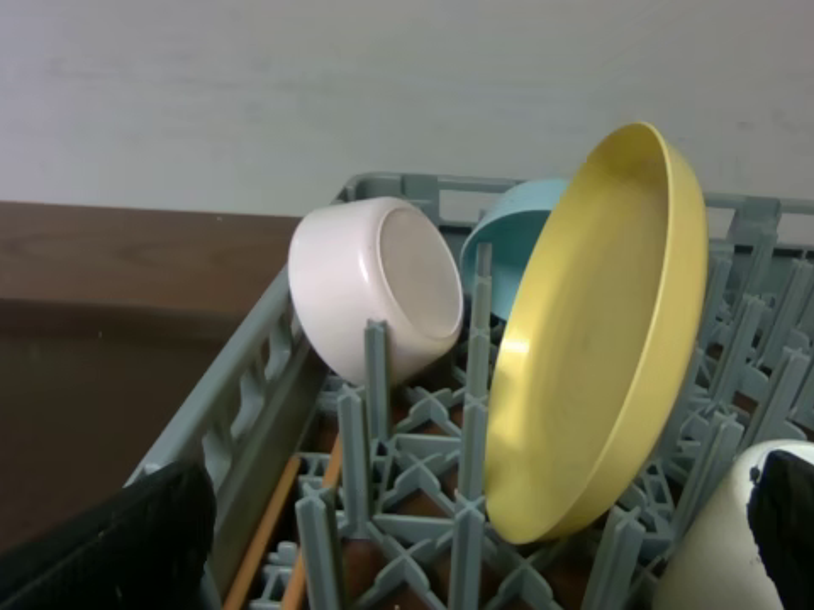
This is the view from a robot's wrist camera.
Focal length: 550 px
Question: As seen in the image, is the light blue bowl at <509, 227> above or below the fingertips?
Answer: above

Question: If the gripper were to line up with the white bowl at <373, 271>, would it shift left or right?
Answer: left

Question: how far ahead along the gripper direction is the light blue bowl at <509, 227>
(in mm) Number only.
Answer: 270

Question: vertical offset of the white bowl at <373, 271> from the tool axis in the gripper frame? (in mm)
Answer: down: 33

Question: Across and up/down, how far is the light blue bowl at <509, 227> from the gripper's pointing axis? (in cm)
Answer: right: 2.2, down: 3.2

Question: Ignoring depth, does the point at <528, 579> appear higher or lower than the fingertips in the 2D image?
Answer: lower

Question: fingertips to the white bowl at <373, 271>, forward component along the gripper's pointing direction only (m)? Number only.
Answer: 0.194

